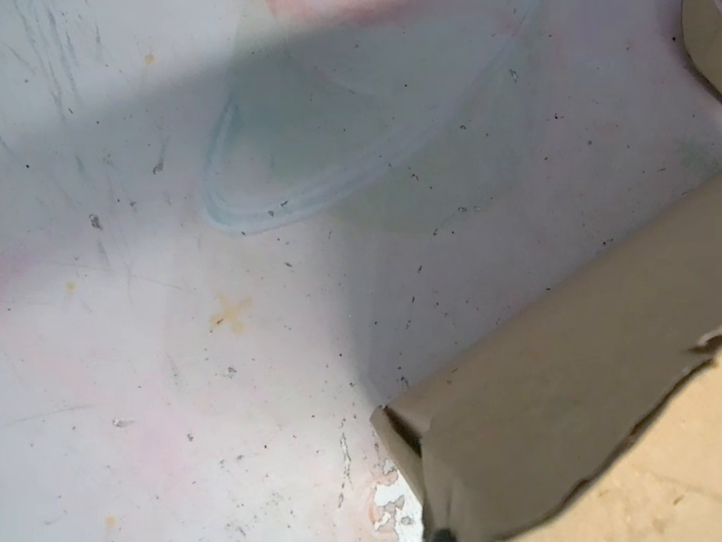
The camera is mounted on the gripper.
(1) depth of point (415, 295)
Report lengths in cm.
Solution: Estimated at 30.3 cm.
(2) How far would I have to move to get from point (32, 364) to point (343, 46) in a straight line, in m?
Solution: Straight line: 0.233 m.
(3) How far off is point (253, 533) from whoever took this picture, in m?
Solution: It's 0.295 m away.
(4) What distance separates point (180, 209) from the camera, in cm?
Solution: About 31.2 cm from the camera.
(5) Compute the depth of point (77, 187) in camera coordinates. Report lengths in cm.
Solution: It's about 31.5 cm away.
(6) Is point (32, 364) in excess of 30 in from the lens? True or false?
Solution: false
